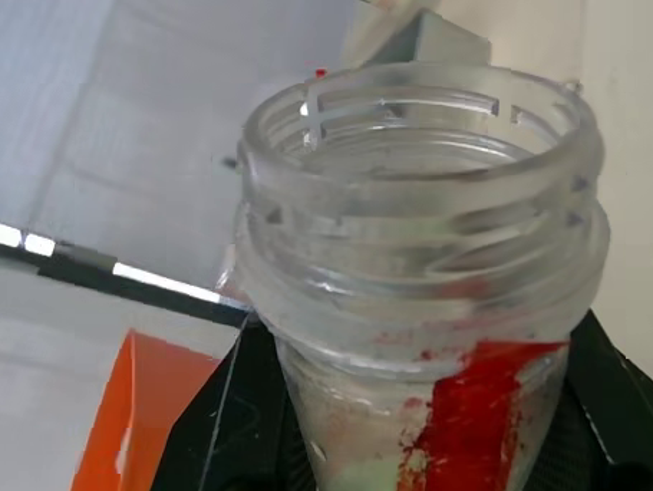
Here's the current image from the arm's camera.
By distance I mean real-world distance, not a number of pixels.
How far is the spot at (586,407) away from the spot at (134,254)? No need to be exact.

71 cm

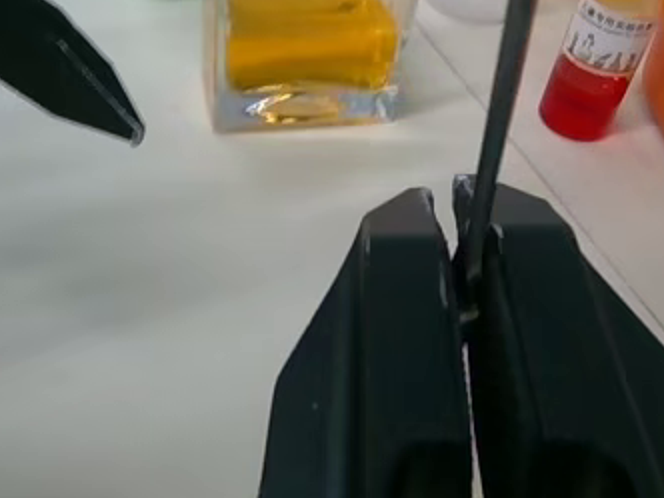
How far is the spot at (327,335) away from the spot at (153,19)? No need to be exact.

38 cm

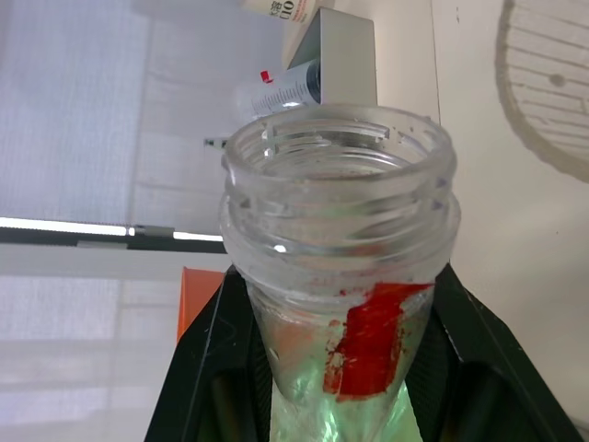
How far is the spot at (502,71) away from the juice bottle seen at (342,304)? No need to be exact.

19 cm

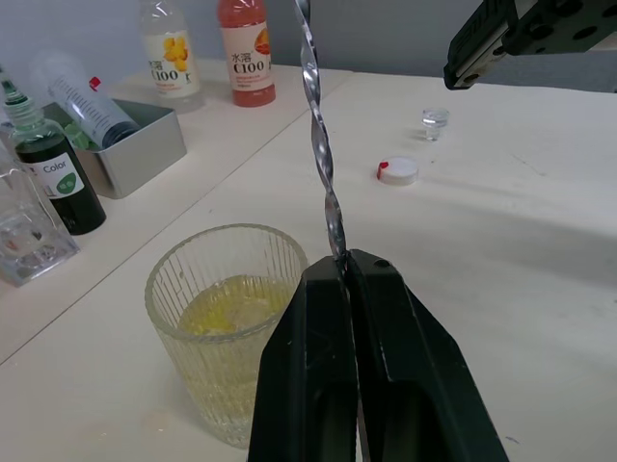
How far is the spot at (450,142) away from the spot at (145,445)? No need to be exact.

39 cm

